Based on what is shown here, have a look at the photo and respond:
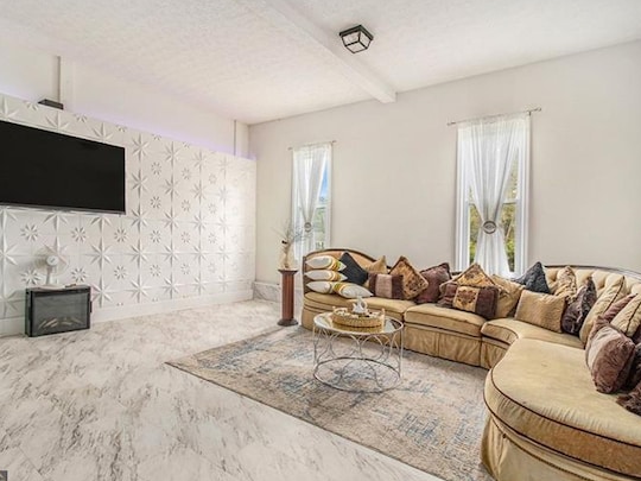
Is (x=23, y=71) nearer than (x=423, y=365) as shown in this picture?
No

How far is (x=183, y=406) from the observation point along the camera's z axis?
2.36 m

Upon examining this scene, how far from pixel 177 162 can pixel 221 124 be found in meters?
1.26

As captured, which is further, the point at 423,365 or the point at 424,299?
the point at 424,299

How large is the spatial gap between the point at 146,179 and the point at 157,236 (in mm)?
807

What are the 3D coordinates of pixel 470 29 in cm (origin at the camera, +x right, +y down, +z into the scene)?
(141, -199, 343)

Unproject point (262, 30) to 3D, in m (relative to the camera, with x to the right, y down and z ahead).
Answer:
(-0.57, -2.06, 3.52)

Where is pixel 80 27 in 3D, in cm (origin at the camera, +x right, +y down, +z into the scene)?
(-240, -212, 355)

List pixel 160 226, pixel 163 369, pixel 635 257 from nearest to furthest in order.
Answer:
pixel 163 369 < pixel 635 257 < pixel 160 226

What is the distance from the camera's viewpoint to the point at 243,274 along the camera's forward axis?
6.37 m

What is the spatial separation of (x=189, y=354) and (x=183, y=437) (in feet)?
4.85

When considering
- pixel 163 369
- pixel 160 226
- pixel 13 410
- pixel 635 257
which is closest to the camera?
pixel 13 410

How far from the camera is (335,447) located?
197 cm

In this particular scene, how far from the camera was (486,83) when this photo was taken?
14.2ft

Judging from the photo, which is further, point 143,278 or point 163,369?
point 143,278

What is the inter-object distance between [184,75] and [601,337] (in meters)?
4.94

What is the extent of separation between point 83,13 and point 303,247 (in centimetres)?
389

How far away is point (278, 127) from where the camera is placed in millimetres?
6242

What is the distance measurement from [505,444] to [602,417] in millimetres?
427

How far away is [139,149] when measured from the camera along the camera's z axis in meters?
4.85

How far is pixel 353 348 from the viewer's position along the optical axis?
12.1 ft

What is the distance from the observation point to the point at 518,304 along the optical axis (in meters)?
3.33

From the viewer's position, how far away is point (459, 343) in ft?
10.9
